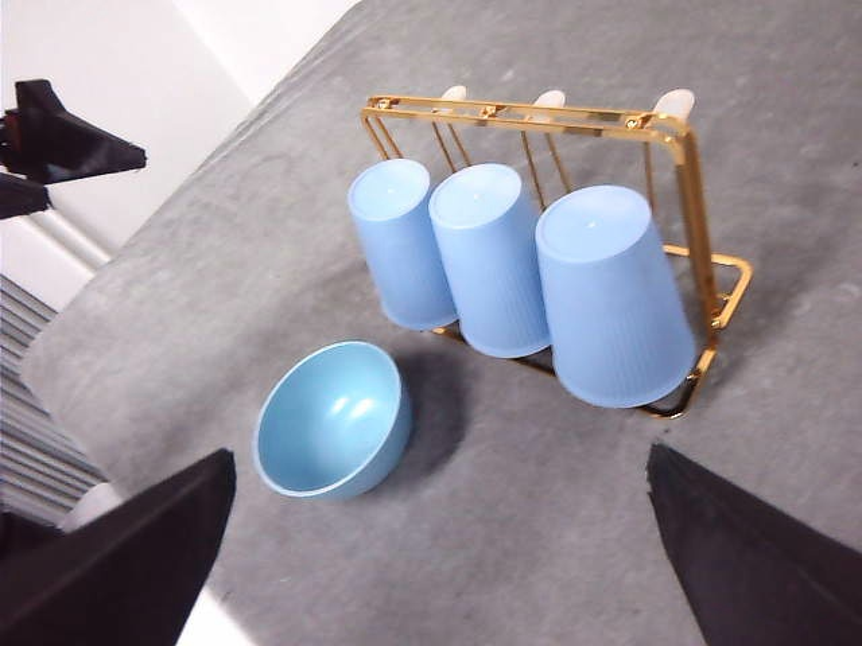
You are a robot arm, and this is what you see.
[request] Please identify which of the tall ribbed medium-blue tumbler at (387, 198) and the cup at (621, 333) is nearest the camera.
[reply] the cup
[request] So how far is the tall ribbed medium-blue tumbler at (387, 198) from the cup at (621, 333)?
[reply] 17.0 centimetres
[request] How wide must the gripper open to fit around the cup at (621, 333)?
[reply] 6.6 centimetres
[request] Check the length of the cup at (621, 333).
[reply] 12.3 centimetres
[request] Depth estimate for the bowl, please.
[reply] 47.1 centimetres
